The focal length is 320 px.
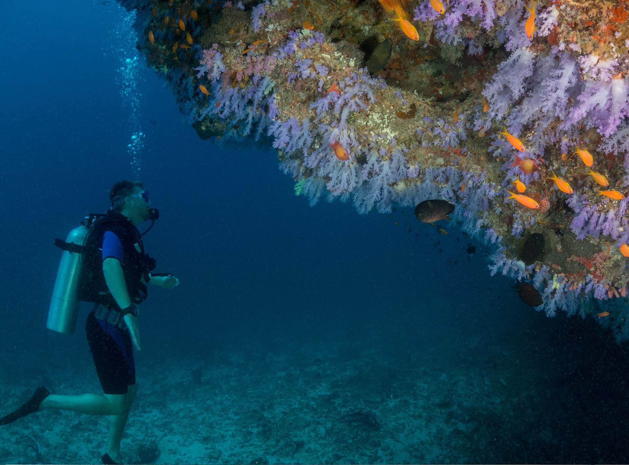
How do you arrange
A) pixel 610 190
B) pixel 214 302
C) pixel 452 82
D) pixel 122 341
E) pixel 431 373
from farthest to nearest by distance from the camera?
1. pixel 214 302
2. pixel 431 373
3. pixel 122 341
4. pixel 452 82
5. pixel 610 190

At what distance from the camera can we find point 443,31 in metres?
3.00

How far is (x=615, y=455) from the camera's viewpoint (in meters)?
6.52

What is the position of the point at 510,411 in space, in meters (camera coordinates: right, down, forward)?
(5.10, 4.67, 8.35)

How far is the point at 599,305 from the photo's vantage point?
470cm

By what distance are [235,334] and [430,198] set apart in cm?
1849

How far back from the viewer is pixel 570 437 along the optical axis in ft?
23.6

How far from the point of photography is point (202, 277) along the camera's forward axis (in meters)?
65.5

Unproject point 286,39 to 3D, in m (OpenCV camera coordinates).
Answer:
(-0.29, -2.00, 3.33)

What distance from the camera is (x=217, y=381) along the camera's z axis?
13.2 m

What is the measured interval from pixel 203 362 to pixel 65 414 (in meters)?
5.51

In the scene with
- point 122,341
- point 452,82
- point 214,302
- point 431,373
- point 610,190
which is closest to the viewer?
point 610,190

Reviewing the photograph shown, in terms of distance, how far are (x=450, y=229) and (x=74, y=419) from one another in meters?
13.0

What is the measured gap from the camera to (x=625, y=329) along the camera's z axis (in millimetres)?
4375

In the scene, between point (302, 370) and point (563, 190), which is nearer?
point (563, 190)

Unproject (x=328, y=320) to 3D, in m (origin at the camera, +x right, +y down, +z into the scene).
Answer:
(1.01, 6.26, 22.84)

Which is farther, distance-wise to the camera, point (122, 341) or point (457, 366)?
point (457, 366)

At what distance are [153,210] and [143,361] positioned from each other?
1427cm

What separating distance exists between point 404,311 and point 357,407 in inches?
512

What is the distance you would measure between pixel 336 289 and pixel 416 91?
4046cm

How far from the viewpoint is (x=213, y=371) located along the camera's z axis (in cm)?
1438

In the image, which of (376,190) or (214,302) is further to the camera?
(214,302)

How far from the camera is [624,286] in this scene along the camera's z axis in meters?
3.58
